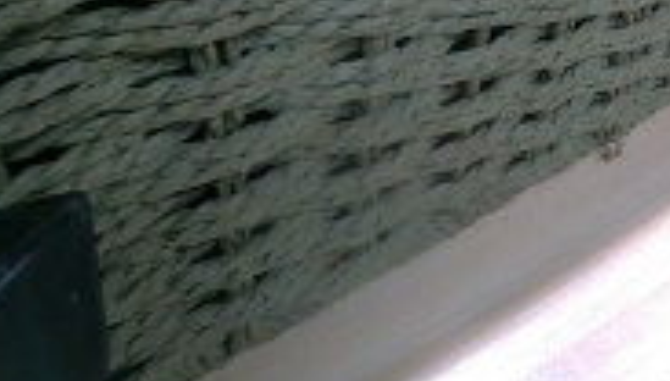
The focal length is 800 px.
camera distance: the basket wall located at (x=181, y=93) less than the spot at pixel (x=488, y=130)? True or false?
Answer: True
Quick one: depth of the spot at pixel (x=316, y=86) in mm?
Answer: 107 mm.
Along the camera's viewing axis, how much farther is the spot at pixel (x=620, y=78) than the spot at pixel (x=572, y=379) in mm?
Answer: The spot at pixel (x=620, y=78) is farther by 23 mm.
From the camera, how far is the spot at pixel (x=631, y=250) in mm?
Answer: Somewhere near 164 mm.
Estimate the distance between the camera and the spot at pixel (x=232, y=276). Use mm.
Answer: Around 122 mm.
